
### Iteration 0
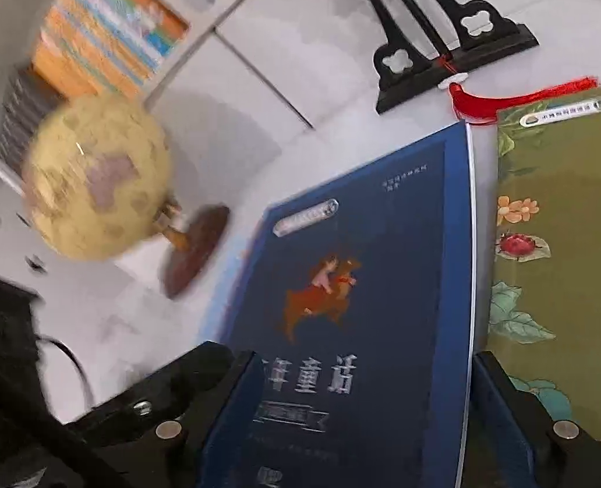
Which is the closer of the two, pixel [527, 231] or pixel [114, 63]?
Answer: pixel [527, 231]

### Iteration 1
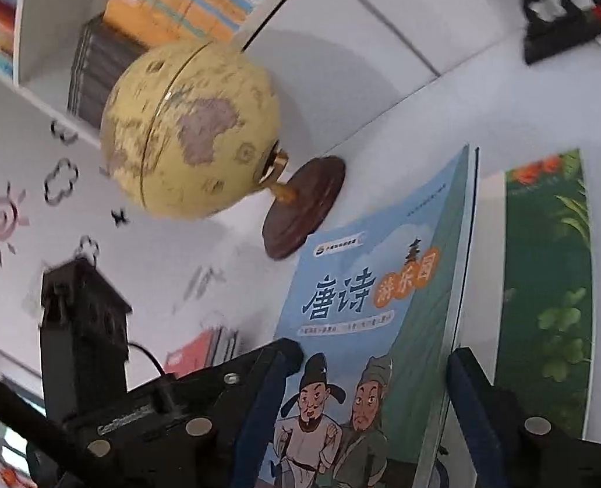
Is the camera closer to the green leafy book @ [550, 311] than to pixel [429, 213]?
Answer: yes
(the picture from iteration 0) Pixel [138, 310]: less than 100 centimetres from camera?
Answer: yes
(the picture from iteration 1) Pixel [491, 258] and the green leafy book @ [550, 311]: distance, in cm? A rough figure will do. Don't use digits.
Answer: five centimetres
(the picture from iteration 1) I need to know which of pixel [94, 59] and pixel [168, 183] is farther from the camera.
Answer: pixel [94, 59]
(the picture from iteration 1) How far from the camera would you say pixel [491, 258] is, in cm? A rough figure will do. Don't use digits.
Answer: sixteen centimetres
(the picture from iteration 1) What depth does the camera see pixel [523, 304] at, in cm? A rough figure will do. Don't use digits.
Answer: thirteen centimetres
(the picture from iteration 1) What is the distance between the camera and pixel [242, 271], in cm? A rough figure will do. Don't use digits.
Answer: forty-nine centimetres
